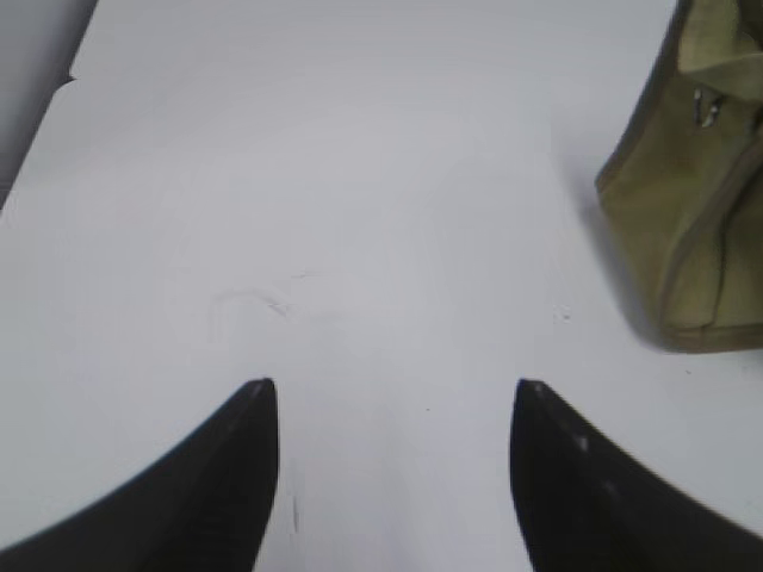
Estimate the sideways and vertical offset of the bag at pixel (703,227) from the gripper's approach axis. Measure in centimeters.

right 18.3, then down 2.9

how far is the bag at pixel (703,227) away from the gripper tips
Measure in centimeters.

29.3

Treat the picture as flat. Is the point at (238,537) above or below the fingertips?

below

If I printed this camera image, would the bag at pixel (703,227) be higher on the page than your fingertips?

yes

